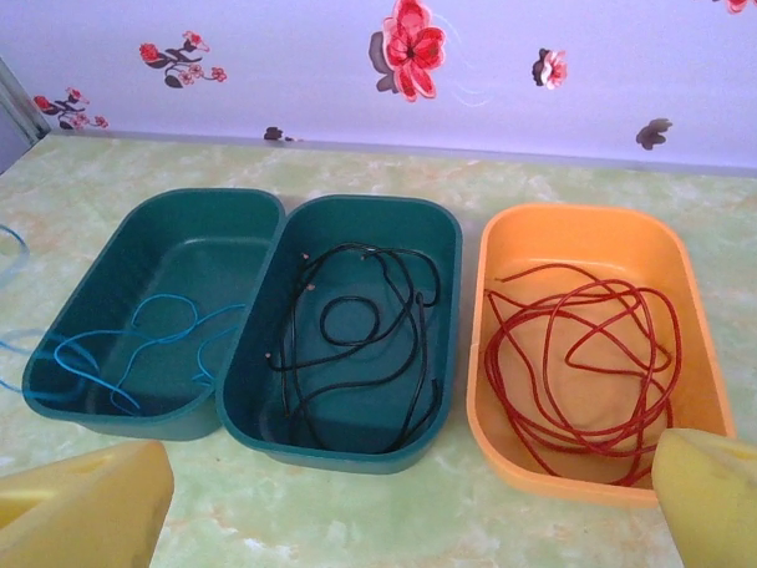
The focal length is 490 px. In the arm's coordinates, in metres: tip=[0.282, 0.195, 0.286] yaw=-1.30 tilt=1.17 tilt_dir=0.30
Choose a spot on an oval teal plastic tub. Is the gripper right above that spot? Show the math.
Oval teal plastic tub: pixel (357, 419)
Going straight down, the gripper lands: below the image
Offset right in the image ≈ -0.064 m
Offset up in the image ≈ 0.136 m
Image right, in the arm's axes = (cos(yaw), sin(yaw)) = (cos(-1.30), sin(-1.30)) = (0.267, -0.964)
Image up, in the arm's axes = (-sin(yaw), cos(yaw)) = (0.964, 0.267)
Move = offset right × image right + offset up × image up = -0.064 × (0.267, -0.964) + 0.136 × (0.964, 0.267) = (0.114, 0.098) m
Goal = tip + move = (0.282, 0.195) + (0.114, 0.098) = (0.396, 0.293) m
Length of the move = √(0.114² + 0.098²) = 0.150 m
Lined up (within 0.02 m)? 0.150 ≥ 0.02, so no
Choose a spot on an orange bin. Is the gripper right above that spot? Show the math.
Orange bin: pixel (613, 243)
Going straight down, the gripper lands: below the image
Offset right in the image ≈ 0.170 m
Offset up in the image ≈ 0.276 m
Image right, in the arm's axes = (cos(yaw), sin(yaw)) = (cos(-1.30), sin(-1.30)) = (0.267, -0.964)
Image up, in the arm's axes = (-sin(yaw), cos(yaw)) = (0.964, 0.267)
Move = offset right × image right + offset up × image up = 0.170 × (0.267, -0.964) + 0.276 × (0.964, 0.267) = (0.311, -0.090) m
Goal = tip + move = (0.282, 0.195) + (0.311, -0.090) = (0.593, 0.105) m
Length of the move = √(0.311² + (-0.090)²) = 0.324 m
Lined up (within 0.02 m)? 0.324 ≥ 0.02, so no
